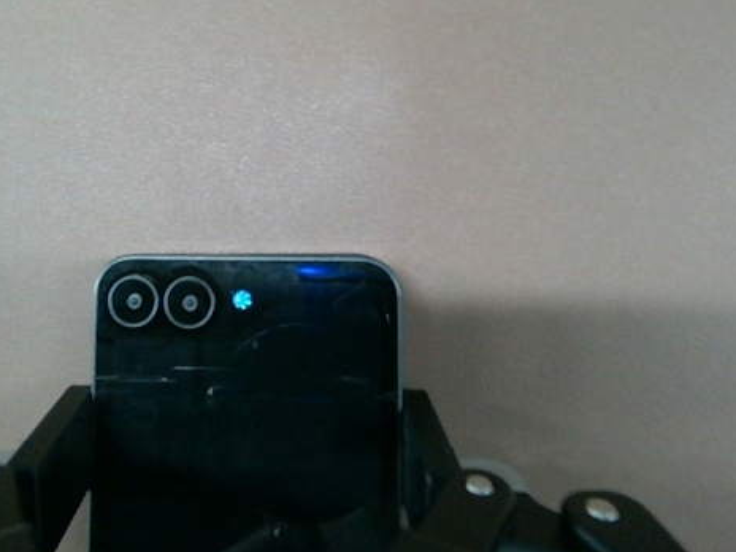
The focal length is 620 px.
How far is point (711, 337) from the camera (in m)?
0.146
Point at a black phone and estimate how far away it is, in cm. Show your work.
Position in the image: (248, 389)
Edge pixels: (95, 410), (400, 410)
Size in pixels = 400 - 95 = 305 px
Real size: about 7.0 cm
Distance from the camera = focal length * real size / size in pixels = 620 * 7.0 / 305 = 14.2 cm
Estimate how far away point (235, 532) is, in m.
0.137
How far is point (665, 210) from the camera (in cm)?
15.0
